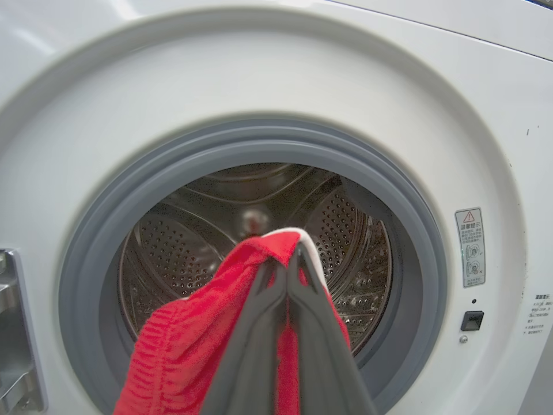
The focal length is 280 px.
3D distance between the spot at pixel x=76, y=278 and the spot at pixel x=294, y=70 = 7.9 inches
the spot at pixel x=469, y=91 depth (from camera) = 7.5 inches
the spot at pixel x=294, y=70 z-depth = 7.1 inches
